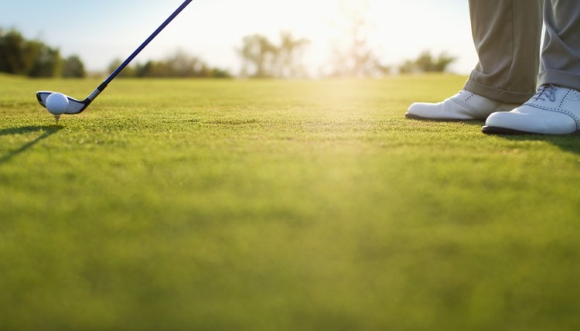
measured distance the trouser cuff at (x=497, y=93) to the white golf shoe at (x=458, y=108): 0.08 m
